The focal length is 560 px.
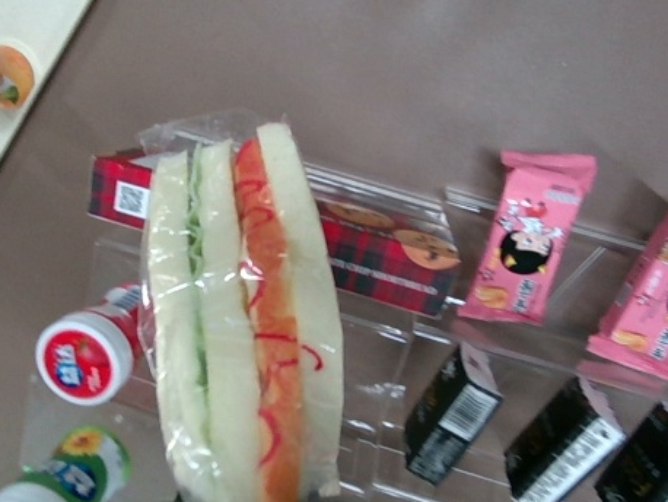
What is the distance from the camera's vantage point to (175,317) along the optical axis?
0.430 feet

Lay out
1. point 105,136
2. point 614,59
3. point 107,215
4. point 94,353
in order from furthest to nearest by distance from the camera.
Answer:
point 105,136 > point 614,59 > point 107,215 > point 94,353

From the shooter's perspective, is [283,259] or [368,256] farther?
[368,256]

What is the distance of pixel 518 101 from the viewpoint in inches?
16.67

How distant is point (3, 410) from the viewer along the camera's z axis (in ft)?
1.754

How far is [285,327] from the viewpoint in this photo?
12.9cm

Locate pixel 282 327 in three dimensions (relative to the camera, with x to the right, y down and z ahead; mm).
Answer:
(-12, 18, 128)

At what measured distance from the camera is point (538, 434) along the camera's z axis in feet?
1.156

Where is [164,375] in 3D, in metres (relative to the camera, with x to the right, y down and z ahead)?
(-0.039, 0.028, 0.124)

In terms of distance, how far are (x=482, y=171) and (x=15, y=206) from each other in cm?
40.0

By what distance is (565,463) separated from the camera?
32.6 cm

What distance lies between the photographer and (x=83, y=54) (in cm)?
44.8

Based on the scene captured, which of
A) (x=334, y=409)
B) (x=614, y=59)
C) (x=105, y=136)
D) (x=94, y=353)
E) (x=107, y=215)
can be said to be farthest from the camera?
(x=105, y=136)

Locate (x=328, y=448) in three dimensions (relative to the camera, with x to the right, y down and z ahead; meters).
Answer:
(-0.001, 0.043, 0.122)

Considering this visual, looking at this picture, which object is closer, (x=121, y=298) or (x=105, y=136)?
(x=121, y=298)

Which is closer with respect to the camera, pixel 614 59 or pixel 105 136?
pixel 614 59

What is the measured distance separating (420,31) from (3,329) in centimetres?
45.6

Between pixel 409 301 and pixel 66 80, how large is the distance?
1.100ft

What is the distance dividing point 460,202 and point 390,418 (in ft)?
0.616

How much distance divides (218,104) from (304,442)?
373 millimetres

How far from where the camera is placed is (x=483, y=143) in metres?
0.432

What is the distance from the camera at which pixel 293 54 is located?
1.418ft

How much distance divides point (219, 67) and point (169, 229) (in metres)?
0.325
